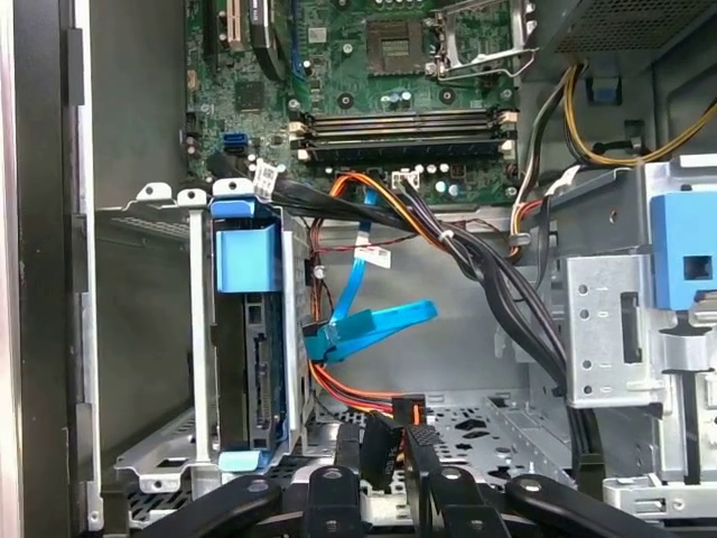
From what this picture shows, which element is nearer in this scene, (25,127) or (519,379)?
(25,127)

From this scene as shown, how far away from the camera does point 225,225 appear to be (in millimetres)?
190

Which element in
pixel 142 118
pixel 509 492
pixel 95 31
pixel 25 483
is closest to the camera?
pixel 509 492

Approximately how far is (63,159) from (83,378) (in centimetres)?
8.8

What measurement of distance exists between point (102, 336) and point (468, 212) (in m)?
0.251

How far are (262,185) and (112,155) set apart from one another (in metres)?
0.079

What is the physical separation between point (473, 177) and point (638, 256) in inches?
6.40

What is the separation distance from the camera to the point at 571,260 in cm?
17.7

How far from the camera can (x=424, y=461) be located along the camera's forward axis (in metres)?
0.123

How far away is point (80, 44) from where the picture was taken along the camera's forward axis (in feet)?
0.587

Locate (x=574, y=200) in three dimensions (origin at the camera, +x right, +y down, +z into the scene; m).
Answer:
(0.118, -0.040, 0.238)

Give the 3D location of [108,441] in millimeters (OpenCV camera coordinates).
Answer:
(-114, 77, 203)

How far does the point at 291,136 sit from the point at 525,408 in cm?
26.1

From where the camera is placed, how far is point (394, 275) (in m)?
0.342

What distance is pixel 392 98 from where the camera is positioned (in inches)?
12.61

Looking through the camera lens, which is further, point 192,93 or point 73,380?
point 192,93

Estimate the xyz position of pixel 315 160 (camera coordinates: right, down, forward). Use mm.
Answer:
(-29, -82, 321)

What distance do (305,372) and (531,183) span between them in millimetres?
208

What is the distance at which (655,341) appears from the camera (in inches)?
6.94

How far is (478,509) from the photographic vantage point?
9.3 cm

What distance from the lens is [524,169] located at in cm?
32.6

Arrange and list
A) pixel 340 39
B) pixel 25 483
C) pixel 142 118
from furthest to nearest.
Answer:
1. pixel 340 39
2. pixel 142 118
3. pixel 25 483

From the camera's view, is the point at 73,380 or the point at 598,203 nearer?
the point at 73,380
